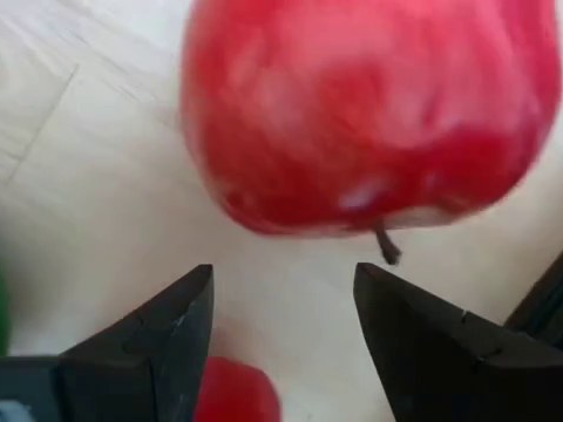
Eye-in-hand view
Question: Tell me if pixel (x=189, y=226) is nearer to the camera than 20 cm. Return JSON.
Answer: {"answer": true}

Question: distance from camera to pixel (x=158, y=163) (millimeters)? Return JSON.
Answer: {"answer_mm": 121}

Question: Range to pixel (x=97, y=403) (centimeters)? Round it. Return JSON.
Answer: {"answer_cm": 4}

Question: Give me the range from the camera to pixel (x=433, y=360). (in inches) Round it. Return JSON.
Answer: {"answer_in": 3}

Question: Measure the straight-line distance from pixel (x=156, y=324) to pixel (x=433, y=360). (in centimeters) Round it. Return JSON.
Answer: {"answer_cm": 5}

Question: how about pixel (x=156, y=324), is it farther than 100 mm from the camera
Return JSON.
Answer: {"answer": false}

